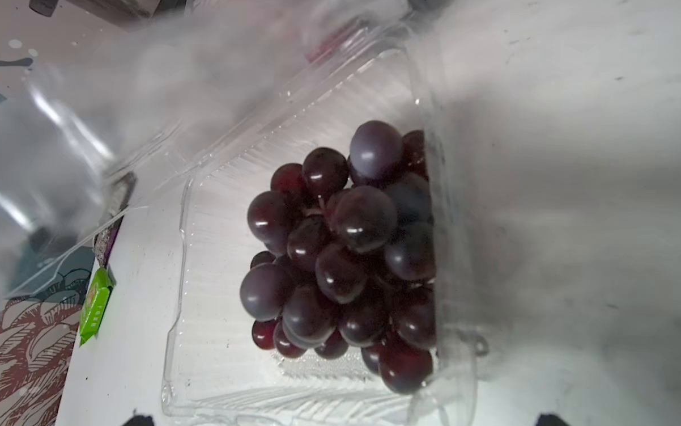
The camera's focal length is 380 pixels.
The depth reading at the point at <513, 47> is 16cm.
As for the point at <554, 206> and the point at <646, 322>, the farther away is the point at <554, 206>.
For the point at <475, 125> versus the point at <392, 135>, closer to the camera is the point at <392, 135>.
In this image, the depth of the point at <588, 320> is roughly 12cm.
